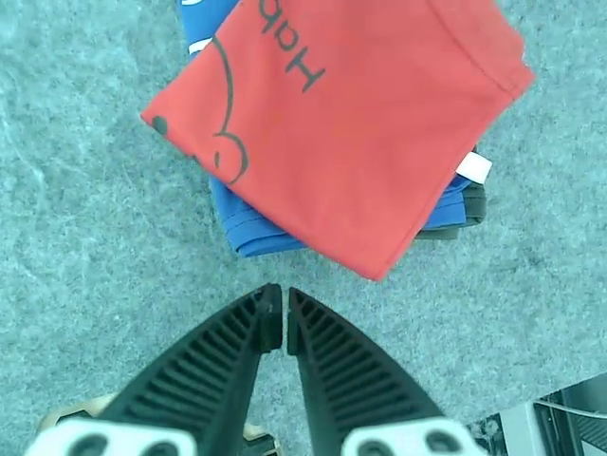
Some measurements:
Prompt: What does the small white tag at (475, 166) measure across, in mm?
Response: 16 mm

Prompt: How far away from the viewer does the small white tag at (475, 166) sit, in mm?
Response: 232 mm

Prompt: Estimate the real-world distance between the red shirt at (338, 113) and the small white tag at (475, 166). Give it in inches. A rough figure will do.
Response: 3 in

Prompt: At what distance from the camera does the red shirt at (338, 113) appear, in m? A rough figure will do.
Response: 0.23 m

